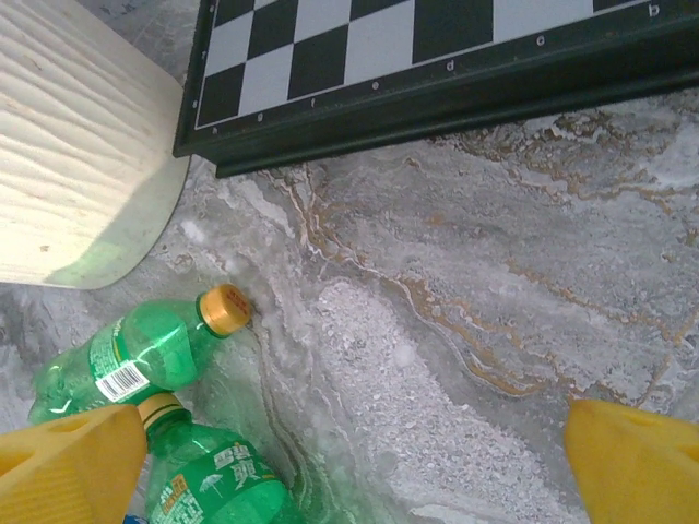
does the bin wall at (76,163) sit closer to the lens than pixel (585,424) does Nope
